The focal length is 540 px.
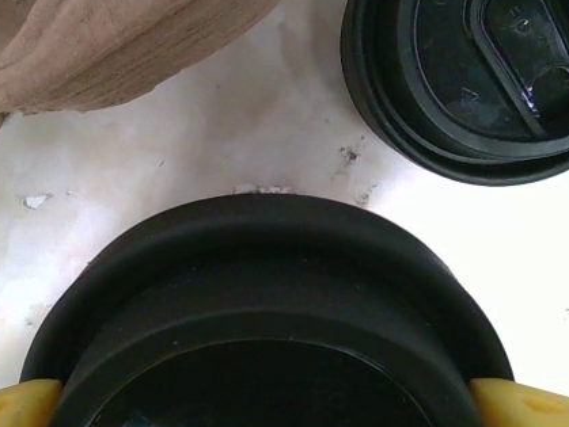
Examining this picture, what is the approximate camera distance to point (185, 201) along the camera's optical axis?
0.199 metres

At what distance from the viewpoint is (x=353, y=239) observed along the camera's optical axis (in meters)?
0.089

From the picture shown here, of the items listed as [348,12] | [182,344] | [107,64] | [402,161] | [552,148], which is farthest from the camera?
[402,161]

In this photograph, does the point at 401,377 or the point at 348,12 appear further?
the point at 348,12

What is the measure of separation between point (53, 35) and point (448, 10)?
0.097 m

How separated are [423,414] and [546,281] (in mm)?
141

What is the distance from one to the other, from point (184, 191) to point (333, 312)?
0.134 metres

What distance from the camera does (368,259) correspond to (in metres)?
0.091

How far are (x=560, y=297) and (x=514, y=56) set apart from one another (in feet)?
0.325

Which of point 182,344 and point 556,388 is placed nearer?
point 182,344

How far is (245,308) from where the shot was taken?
7.3cm

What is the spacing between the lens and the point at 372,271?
9.2 centimetres

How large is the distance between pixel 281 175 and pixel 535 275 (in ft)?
0.326

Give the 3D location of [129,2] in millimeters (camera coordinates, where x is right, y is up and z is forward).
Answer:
(-27, 38, 93)

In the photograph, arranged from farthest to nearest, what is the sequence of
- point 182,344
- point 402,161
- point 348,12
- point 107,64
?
point 402,161
point 348,12
point 107,64
point 182,344

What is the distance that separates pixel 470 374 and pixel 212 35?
94 mm

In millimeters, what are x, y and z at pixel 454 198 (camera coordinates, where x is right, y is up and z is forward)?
(61, 5, 194)

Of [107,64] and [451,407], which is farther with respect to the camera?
[107,64]

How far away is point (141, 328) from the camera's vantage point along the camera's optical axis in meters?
0.074

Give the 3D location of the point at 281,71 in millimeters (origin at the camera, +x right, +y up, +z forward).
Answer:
(-1, 51, 189)

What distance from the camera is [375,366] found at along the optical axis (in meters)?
0.075

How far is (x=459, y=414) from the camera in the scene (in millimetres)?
76

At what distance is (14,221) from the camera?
0.205 metres
